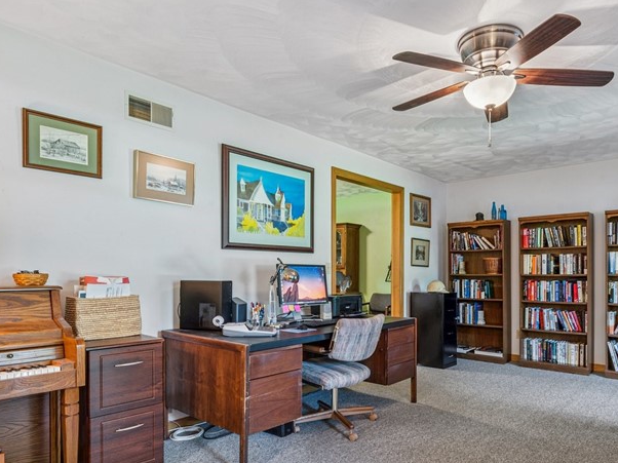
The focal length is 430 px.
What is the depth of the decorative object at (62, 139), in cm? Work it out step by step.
Edges: (22, 137), (102, 149)
Physical size ≈ 46.4 cm
Size in the image = √((102 − 22)² + (149 − 137)²) = 81 px
Distance = focal length × physical size ÷ size in the image = 430 × 46.4 ÷ 81 = 246.3 cm
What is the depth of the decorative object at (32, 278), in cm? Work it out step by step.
Edges: (12, 277), (48, 277)
Physical size ≈ 18.9 cm
Size in the image = 48 − 12 = 36 px
Distance = focal length × physical size ÷ size in the image = 430 × 18.9 ÷ 36 = 225.7 cm
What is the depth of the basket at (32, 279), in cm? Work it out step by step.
Edges: (12, 277), (48, 277)
Physical size ≈ 18.8 cm
Size in the image = 48 − 12 = 36 px
Distance = focal length × physical size ÷ size in the image = 430 × 18.8 ÷ 36 = 224.6 cm
